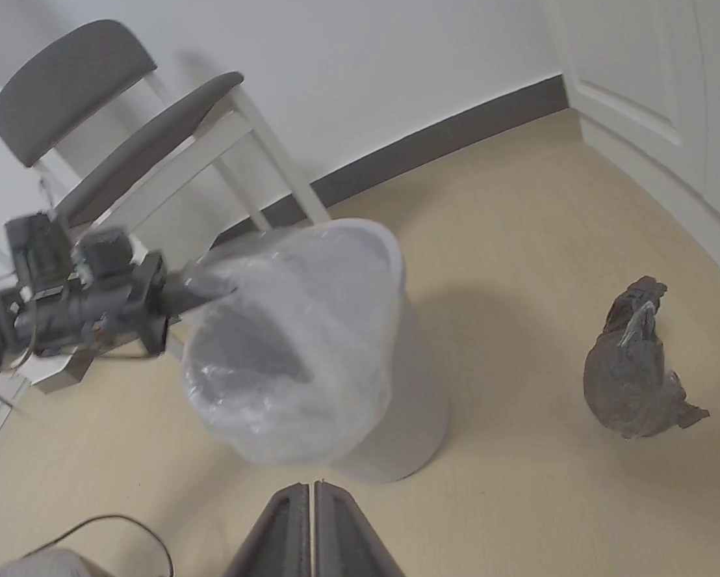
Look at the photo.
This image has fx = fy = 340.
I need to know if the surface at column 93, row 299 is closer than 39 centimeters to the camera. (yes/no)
Yes
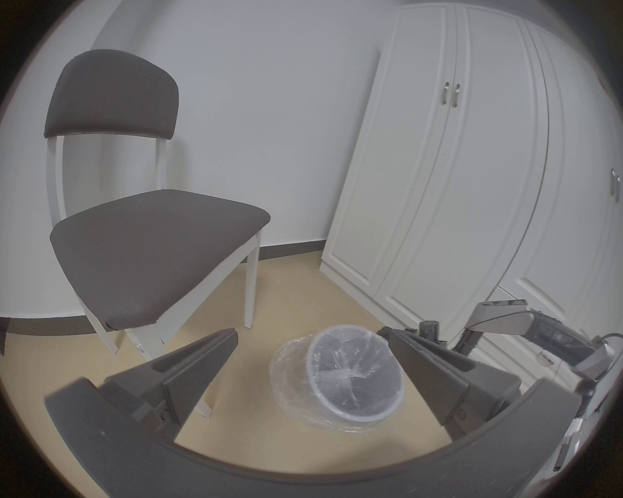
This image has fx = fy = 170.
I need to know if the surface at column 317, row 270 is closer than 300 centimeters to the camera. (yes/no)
Yes
